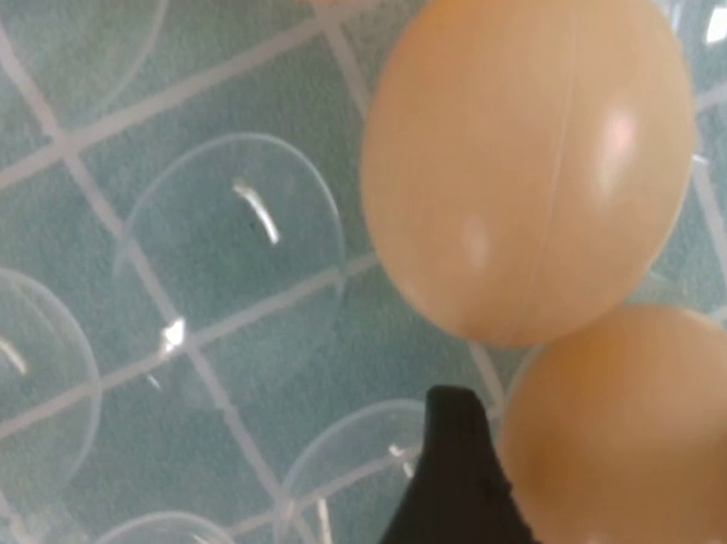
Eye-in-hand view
1. How far does the camera sit from point <247, 459>? Use a full sentence.
Seen from the camera, point <247, 459> lies at a depth of 0.147 m.
2. What depth would a depth sensor at the camera report for point <707, 215>? Use a full sentence.
The estimated depth of point <707, 215> from the camera is 0.138 m.
3. what's the real distance point <707, 215> to point <466, 6>
Use a full sentence.
The real-world distance between point <707, 215> and point <466, 6> is approximately 0.069 m.
4. When you look at this photo, can you tell me which of the two, point <466, 6> or point <530, 433>, is positioned farther away from the camera that took it? Use a full sentence.
In terms of distance to the camera, between point <466, 6> and point <530, 433> the larger belongs to point <530, 433>.
5. distance from camera to point <71, 411>? Use a full sentence.
The distance between the lens and point <71, 411> is 0.142 m.
